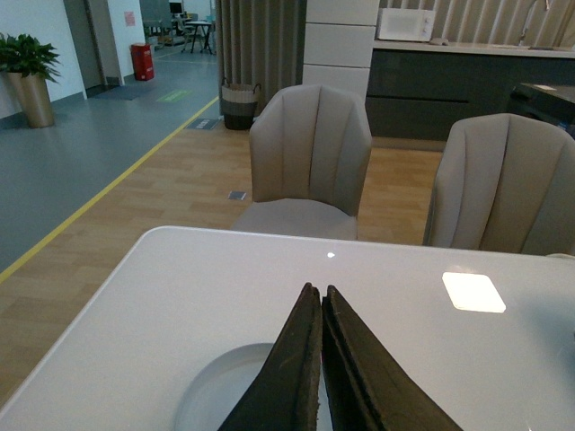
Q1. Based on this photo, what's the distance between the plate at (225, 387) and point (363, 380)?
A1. Approximately 43.4 cm.

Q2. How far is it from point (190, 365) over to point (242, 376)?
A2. Best guess: 7.5 cm.

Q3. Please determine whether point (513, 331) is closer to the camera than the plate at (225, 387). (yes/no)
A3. no

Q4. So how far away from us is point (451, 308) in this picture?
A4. It's about 60.1 cm away.

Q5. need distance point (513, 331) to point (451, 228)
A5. Approximately 57.7 cm.

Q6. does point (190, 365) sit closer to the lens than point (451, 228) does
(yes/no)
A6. yes

